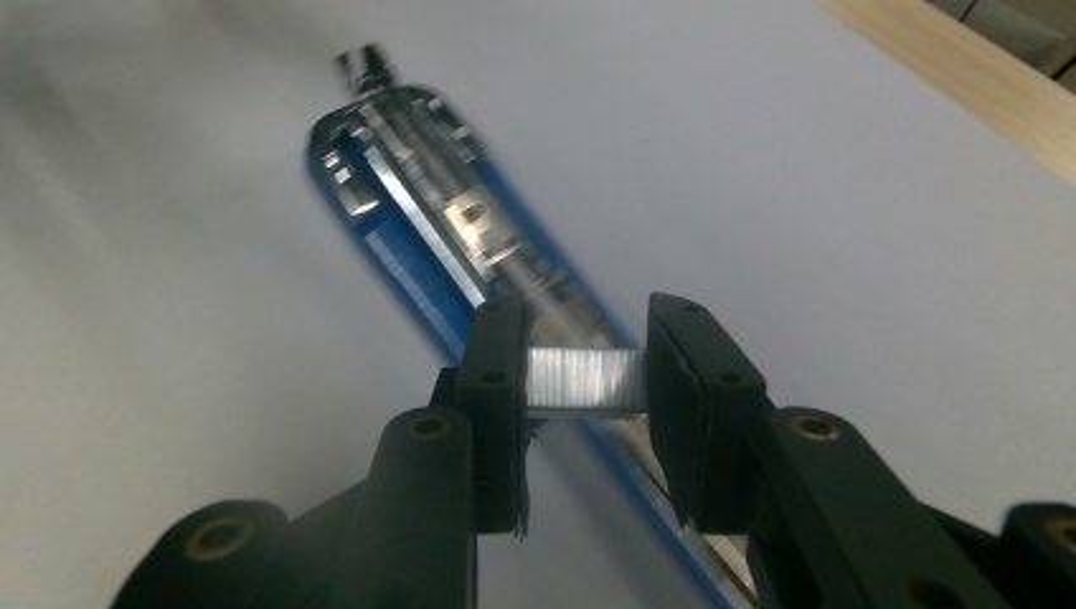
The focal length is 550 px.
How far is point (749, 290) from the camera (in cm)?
19.6
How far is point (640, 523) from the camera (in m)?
0.16
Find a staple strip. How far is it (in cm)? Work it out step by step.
Position in the image: (584, 379)
Opposite edges: (586, 348), (586, 417)
Apparent size = 417 − 348 = 69 px
True size ≈ 1.1 cm
Depth = focal length × true size ÷ apparent size = 550 × 1.1 ÷ 69 = 8.8 cm
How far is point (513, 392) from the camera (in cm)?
7.4
